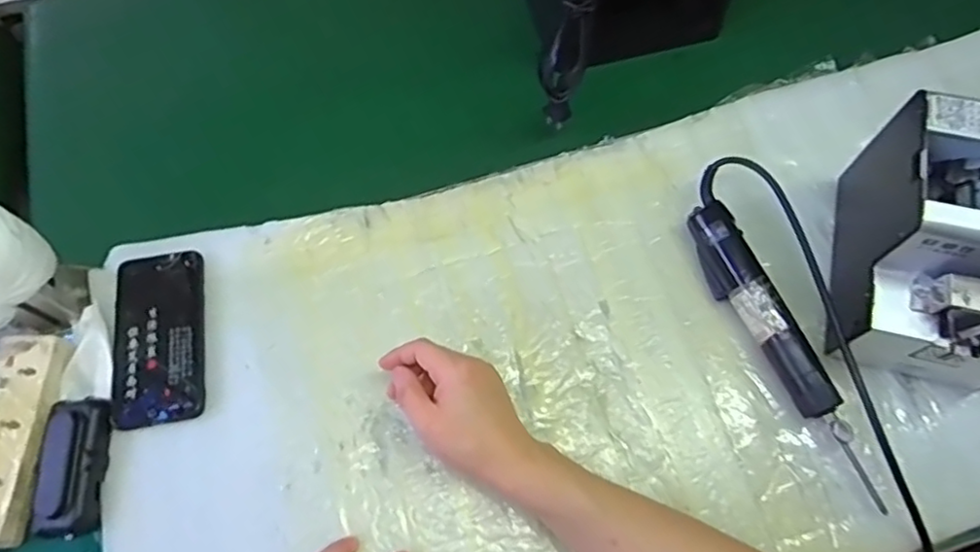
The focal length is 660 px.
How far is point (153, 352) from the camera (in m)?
0.57
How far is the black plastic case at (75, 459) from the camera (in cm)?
53.1
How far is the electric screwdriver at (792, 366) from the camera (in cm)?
54.8
